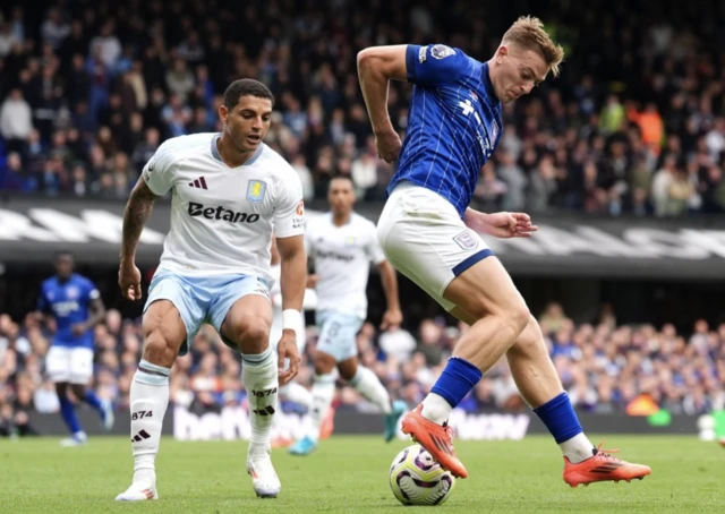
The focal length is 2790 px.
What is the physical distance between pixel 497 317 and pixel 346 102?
35.3 metres

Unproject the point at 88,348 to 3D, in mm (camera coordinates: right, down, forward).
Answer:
(-3307, 1102, 33719)

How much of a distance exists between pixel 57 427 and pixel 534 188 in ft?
42.1

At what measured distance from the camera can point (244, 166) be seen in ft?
51.4

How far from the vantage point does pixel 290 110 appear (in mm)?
46406

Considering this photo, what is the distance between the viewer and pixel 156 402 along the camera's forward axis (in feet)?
49.0

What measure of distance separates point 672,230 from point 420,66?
117 feet

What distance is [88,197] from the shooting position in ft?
136

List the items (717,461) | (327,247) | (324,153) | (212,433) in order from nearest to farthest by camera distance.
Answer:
(717,461) < (327,247) < (212,433) < (324,153)

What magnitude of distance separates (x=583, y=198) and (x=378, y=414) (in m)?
10.7

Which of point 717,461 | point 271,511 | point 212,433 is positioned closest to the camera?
point 271,511

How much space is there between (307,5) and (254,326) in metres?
39.2

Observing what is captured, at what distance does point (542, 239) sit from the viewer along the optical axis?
156 feet

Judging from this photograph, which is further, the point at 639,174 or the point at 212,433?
the point at 639,174

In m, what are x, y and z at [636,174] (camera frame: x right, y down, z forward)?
(4.95, -1.49, 50.47)

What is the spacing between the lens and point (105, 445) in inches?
1231

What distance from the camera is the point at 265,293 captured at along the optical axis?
15.8m

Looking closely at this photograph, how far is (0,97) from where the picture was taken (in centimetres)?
4278

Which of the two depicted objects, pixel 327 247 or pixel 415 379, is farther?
pixel 415 379

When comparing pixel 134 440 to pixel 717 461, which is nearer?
pixel 134 440

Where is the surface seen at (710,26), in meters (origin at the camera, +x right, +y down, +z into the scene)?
(7.74, -5.12, 61.97)

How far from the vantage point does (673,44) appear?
59.5 m

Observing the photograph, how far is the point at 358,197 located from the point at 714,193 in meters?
8.54
